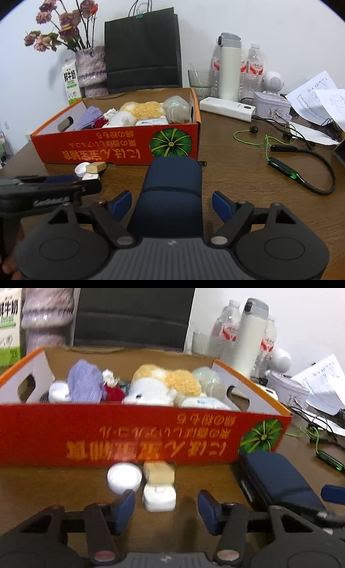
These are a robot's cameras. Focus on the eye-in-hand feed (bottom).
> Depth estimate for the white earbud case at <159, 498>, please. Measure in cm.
Roughly 16.1 cm from the viewpoint.
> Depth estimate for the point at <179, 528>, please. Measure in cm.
Roughly 15.2 cm from the viewpoint.
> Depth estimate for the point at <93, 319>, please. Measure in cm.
Roughly 39.8 cm from the viewpoint.
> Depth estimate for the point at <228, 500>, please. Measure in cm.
Roughly 18.6 cm from the viewpoint.
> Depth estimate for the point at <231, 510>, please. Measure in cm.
Roughly 9.8 cm from the viewpoint.
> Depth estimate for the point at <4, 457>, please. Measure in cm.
Roughly 15.3 cm from the viewpoint.
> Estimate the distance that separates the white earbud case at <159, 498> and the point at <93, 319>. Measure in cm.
About 41.4 cm.
